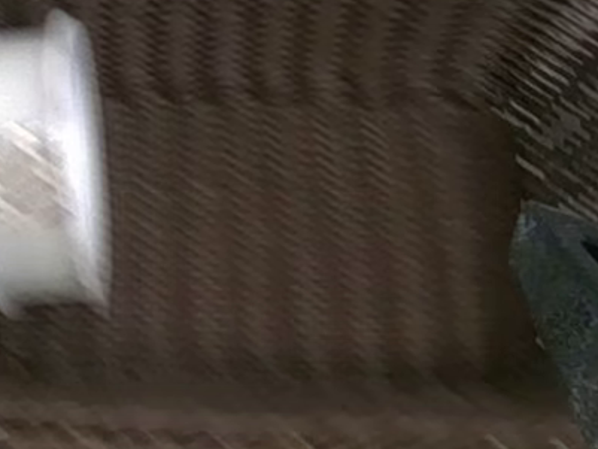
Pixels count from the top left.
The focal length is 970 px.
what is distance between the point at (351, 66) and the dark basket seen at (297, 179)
It's about 5.3 cm.

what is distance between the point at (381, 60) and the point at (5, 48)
It's about 17.2 cm.

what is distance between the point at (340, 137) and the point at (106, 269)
It's about 12.0 cm.

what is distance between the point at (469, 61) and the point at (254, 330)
It's about 14.7 cm.

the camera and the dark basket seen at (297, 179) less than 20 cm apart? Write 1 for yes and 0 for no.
0

